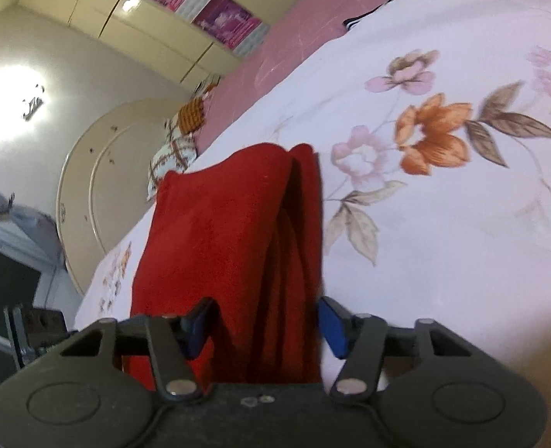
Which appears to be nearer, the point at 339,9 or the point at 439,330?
the point at 439,330

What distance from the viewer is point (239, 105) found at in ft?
4.410

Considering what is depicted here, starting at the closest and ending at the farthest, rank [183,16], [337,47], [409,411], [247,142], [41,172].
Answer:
[409,411] → [337,47] → [247,142] → [41,172] → [183,16]

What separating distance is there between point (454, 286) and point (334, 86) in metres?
0.204

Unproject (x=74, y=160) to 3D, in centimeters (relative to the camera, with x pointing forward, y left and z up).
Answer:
(140.3, 120.9, 39.8)

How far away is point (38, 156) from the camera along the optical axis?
1.279 m

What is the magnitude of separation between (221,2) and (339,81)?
7.608 ft

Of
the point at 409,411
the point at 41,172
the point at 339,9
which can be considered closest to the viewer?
the point at 409,411

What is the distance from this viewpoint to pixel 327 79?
0.830 ft

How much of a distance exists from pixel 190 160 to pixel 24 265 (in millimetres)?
1126

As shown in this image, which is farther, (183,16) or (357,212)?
(183,16)

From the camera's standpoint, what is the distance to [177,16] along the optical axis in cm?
184.2

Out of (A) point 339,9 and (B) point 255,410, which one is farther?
(A) point 339,9

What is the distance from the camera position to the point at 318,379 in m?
0.119

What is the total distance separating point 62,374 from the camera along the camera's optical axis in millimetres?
48

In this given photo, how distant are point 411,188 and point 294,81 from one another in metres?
0.225

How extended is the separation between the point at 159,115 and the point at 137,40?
0.842 m

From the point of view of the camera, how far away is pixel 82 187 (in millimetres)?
1398

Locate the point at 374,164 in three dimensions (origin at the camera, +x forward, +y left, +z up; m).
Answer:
(0.170, -0.062, 0.037)

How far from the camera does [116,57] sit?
197.8 centimetres

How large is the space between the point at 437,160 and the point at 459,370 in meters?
0.115

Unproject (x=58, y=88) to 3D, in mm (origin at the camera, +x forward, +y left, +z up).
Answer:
(1488, 1575, 1020)

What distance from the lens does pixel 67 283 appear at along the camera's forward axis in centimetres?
121.5
